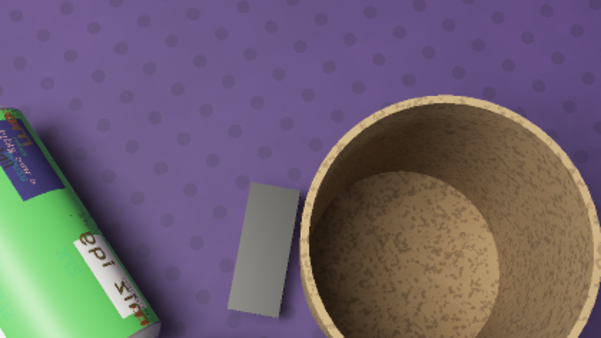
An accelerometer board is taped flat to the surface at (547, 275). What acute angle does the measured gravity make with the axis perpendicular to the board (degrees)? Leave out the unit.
90
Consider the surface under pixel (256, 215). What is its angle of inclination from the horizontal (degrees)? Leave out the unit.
0
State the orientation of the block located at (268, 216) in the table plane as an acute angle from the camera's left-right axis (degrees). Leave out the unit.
80
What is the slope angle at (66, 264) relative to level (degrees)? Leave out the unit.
34
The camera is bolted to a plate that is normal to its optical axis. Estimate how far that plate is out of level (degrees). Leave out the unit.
10
